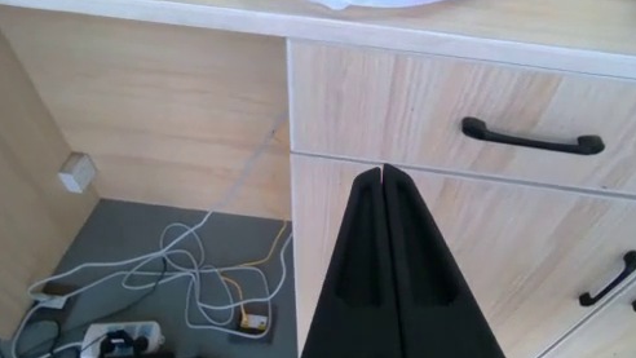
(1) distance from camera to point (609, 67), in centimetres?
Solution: The depth is 30.4 centimetres.
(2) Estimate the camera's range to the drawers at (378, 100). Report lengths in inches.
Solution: 14.2 inches or so.
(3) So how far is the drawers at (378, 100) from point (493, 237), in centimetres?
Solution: Around 23.3 centimetres.
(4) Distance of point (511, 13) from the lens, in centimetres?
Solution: About 33.9 centimetres.
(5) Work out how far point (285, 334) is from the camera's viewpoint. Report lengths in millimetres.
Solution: Roughly 1099 millimetres.
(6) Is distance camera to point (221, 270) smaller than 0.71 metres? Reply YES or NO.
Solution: NO
